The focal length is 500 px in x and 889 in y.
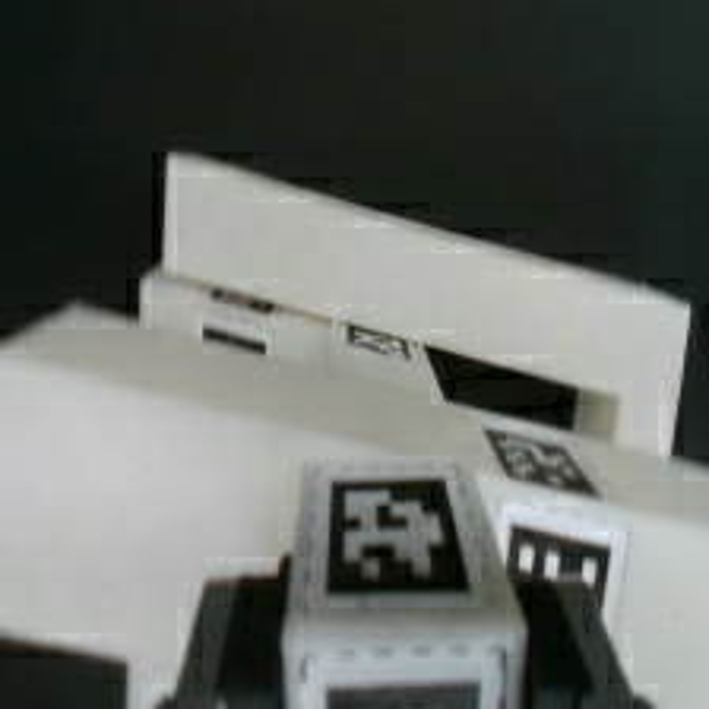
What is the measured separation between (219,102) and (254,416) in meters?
0.108

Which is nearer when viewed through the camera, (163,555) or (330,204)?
(163,555)

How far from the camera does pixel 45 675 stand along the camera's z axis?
211mm

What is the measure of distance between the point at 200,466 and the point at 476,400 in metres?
0.123

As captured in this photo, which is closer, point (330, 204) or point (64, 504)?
point (64, 504)

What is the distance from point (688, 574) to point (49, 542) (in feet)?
0.410

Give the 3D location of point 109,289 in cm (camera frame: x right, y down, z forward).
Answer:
(-9.5, -1.3, 19.1)

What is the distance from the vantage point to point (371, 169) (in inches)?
7.26

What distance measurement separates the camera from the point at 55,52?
7.12 inches

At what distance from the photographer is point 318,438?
96 millimetres

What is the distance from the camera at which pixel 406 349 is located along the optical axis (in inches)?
5.92

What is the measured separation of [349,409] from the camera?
0.352 feet

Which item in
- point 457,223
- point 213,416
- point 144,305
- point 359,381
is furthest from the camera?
point 457,223

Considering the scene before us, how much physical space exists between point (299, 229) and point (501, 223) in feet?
0.258

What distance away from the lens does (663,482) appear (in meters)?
0.109

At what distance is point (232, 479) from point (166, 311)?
0.069m

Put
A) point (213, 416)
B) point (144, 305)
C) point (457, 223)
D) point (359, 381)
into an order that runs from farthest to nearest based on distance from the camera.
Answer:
1. point (457, 223)
2. point (144, 305)
3. point (359, 381)
4. point (213, 416)

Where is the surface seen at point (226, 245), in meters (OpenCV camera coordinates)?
(-0.042, -0.018, 0.156)

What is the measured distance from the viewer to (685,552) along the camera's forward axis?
99mm

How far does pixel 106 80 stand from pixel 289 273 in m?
0.085

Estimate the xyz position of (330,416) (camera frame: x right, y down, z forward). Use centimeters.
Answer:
(-0.6, 0.8, 10.4)

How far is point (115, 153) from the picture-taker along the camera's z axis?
0.185 metres

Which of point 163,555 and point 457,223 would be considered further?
point 457,223
